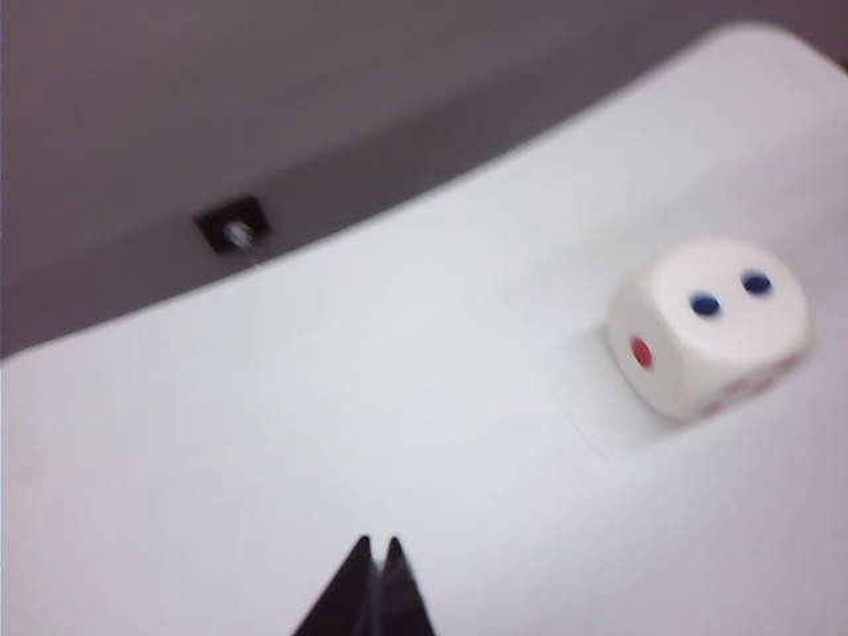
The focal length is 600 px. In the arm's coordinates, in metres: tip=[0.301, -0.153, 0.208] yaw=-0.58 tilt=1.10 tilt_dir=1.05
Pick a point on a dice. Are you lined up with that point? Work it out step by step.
Dice: at (710, 331)
Where the gripper would land if lowered vertically: below the image
Error right in the image ≈ 0.130 m
Error up in the image ≈ 0.145 m
Image right, in the arm's axes = (cos(yaw), sin(yaw)) = (cos(-0.58), sin(-0.58)) = (0.836, -0.548)
Image up, in the arm's axes = (-sin(yaw), cos(yaw)) = (0.548, 0.836)
Move = error right × image right + error up × image up = 0.130 × (0.836, -0.548) + 0.145 × (0.548, 0.836) = (0.188, 0.050) m
New position = tip + move = (0.301, -0.153) + (0.188, 0.050) = (0.489, -0.103) m
Length of the move = √(0.188² + 0.050²) = 0.195 m
Lined up (within 0.02 m)? 0.195 ≥ 0.02, so no
